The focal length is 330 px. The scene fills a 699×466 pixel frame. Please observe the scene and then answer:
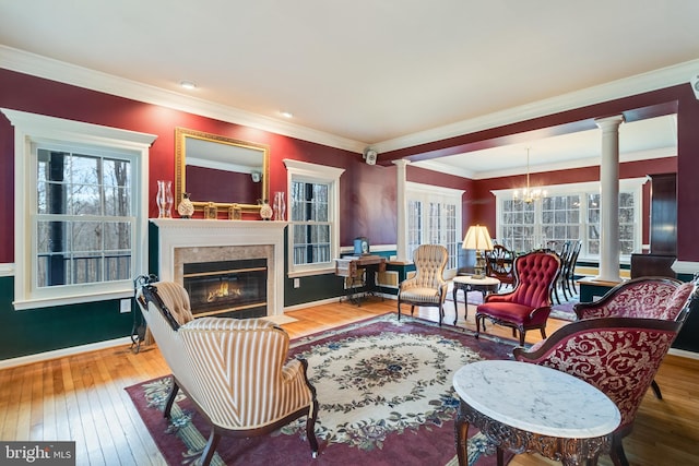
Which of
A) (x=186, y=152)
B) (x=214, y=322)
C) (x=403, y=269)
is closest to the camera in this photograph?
(x=214, y=322)

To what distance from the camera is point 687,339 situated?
337 cm

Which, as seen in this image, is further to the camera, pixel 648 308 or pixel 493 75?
pixel 493 75

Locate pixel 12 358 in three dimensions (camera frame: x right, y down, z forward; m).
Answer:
(-3.14, 1.17, 3.10)

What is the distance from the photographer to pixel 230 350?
1.50 metres

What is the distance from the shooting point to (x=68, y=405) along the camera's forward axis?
7.87ft

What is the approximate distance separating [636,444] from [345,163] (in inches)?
199

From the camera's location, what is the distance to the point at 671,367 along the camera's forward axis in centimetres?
313

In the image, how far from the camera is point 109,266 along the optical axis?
145 inches

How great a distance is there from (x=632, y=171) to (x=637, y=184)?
29 cm

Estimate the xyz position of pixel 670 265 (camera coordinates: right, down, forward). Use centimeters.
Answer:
(411, 42, 425)

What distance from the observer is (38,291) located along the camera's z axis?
128 inches

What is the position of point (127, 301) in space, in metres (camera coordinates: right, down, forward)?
(-2.47, 0.77, 3.69)

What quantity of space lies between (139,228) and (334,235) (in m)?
2.91

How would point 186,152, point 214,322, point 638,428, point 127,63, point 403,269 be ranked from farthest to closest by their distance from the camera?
point 403,269 → point 186,152 → point 127,63 → point 638,428 → point 214,322

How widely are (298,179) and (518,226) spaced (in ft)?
20.4

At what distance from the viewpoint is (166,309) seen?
1.72 meters

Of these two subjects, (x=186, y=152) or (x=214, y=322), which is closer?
(x=214, y=322)

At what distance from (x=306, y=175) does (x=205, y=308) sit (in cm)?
248

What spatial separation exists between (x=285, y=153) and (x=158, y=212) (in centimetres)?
199

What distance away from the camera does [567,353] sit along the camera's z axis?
5.49ft

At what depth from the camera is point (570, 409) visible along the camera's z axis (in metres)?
1.28

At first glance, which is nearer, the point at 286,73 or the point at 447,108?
the point at 286,73
